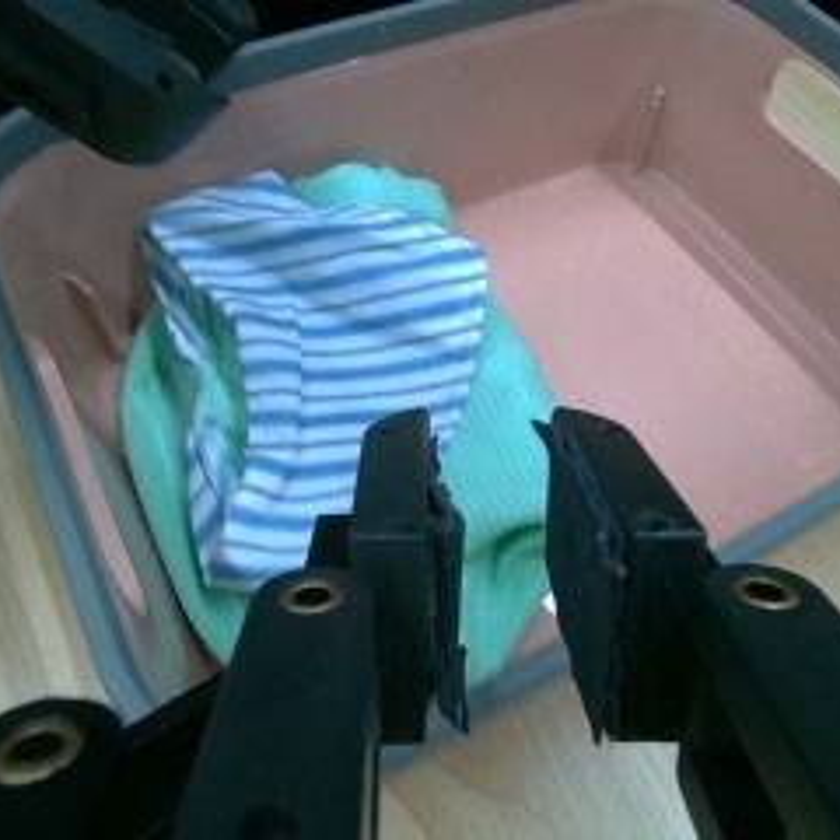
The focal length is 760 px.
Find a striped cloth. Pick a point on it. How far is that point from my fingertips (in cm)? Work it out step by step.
Where the fingertips would meet: pixel (485, 463), depth ≈ 11.2 cm
Striped cloth: pixel (320, 302), depth ≈ 24.2 cm
Ahead = object depth - fingertip depth = 24.2 - 11.2 = 13.0 cm
Right of the fingertips ≈ -4.2 cm
Down from the fingertips ≈ -4.4 cm
Total distance = sqrt(ahead^2 + right^2 + down^2) = sqrt(13.0^2 + (-4.2)^2 + (-4.4)^2) = 14.4 cm
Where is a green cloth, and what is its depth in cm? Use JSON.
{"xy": [495, 456], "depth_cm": 22.5}
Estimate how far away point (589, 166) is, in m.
0.33
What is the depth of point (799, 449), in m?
0.26
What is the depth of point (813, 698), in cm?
5.6
